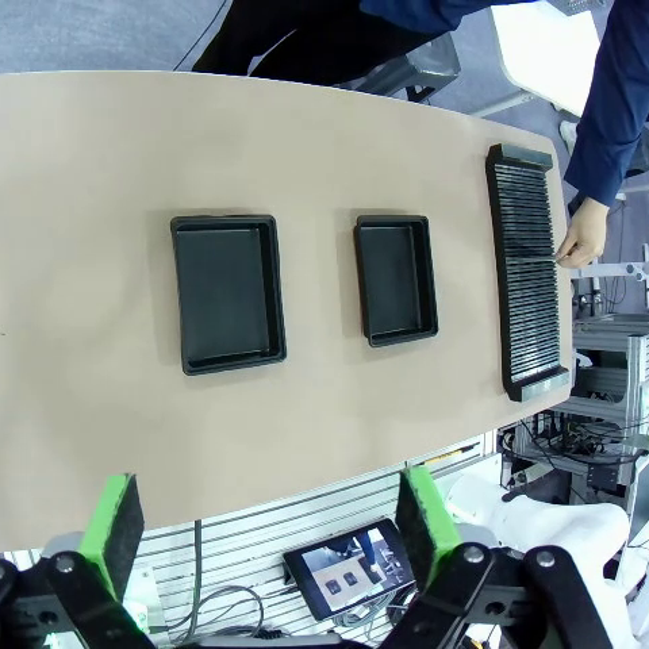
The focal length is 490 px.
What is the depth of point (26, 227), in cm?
51.4
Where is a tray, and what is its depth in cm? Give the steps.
Pixel: (231, 317)
Edges: (222, 217), (234, 368)
Apparent size = √((234 - 222)² + (368 - 217)²) = 151 px
True size ≈ 18.8 cm
Distance = focal length × true size / apparent size = 490 × 18.8 / 151 = 61.0 cm
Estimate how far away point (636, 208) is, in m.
2.847
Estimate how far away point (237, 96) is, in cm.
61.3
